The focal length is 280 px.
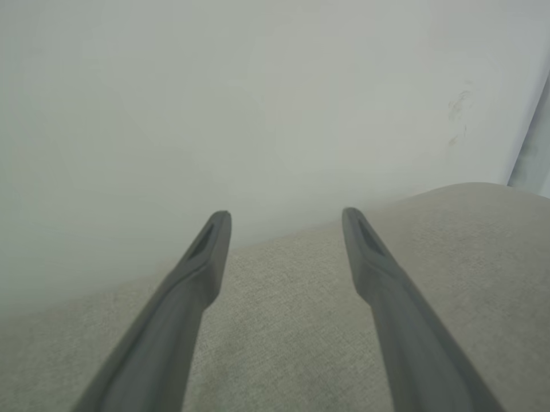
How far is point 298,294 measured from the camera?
220mm

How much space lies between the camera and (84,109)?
0.309 metres

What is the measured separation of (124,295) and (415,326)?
0.777 ft

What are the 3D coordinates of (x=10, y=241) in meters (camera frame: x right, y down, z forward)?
(-0.289, 0.039, 0.324)

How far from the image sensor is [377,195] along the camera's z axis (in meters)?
0.598

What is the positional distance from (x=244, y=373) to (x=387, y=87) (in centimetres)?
51.0

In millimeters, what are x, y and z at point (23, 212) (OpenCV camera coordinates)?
(-272, 7, 320)

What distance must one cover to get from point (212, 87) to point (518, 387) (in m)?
0.397

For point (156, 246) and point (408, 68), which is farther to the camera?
point (408, 68)

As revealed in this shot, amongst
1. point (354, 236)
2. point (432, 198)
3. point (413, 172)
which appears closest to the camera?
point (354, 236)

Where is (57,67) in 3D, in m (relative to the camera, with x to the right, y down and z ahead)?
(-0.215, -0.137, 0.285)

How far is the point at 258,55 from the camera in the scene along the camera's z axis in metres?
0.370

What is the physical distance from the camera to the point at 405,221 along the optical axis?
1.079ft

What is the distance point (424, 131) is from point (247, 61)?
0.409 metres

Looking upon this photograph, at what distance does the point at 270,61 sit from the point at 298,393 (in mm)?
377

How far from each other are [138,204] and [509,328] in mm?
397

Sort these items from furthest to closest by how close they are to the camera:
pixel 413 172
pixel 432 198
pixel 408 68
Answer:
1. pixel 413 172
2. pixel 408 68
3. pixel 432 198

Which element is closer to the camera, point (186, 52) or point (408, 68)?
point (186, 52)

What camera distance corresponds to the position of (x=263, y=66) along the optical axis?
1.241 ft

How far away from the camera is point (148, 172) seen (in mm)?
364

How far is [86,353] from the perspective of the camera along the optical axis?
7.26 inches

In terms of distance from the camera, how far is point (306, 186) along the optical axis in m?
0.496
